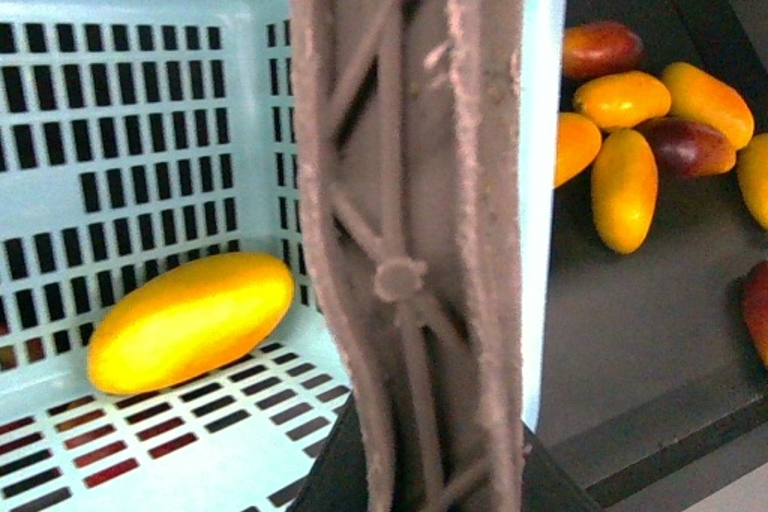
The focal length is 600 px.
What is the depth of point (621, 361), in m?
0.546
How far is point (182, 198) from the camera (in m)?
0.333
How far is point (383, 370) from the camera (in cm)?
6.7
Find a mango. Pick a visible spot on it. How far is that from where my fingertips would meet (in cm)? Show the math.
Where the fingertips would meet: pixel (413, 355), depth ≈ 10.2 cm
Mango: pixel (192, 320), depth ≈ 30.3 cm
Ahead = object depth - fingertip depth = 30.3 - 10.2 = 20.1 cm
Right of the fingertips ≈ -9.1 cm
Down from the fingertips ≈ 1.9 cm
Total distance = √(ahead² + right² + down²) = √(20.1² + (-9.1)² + 1.9²) = 22.1 cm
